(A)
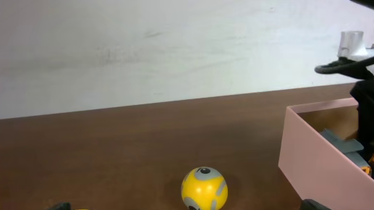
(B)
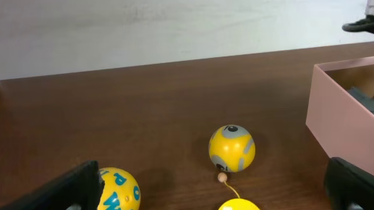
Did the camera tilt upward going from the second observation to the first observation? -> yes
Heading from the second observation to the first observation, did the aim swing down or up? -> up
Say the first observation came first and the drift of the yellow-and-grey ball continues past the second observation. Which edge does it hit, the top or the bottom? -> the top
